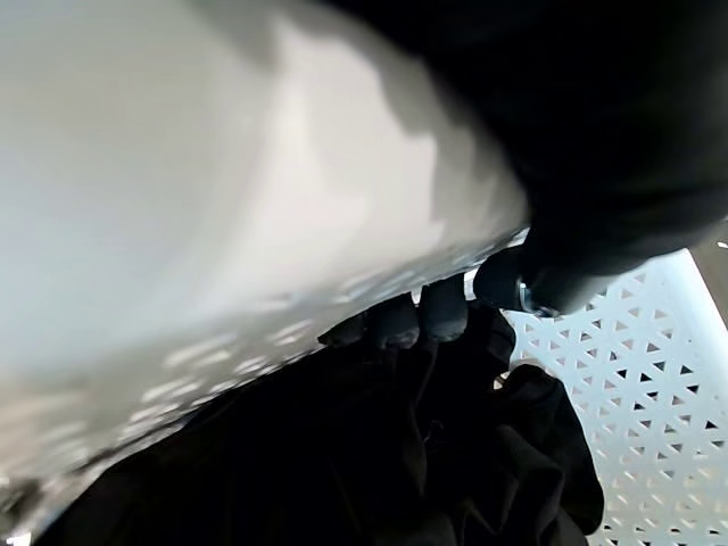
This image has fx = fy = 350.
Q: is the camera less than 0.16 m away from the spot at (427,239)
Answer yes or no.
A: yes
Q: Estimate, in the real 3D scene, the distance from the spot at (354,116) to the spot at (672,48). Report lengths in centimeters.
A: approximately 4 cm
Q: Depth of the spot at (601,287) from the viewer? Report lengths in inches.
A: approximately 3 in
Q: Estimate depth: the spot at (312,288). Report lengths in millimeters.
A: approximately 65 mm
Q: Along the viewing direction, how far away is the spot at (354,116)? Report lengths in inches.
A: approximately 2 in
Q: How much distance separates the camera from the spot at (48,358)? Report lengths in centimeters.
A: approximately 5 cm
